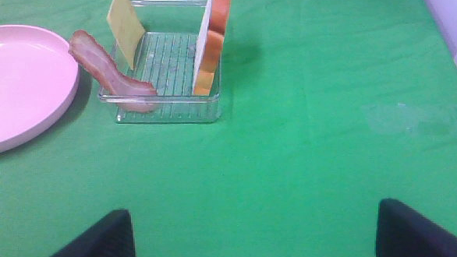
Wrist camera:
- Along the direction of approach, how far does the bacon at <89, 54> lie ahead of the tips, in cm?
= 32.3
- which way to nudge the arm for the bacon at <89, 54>, left or right
= left
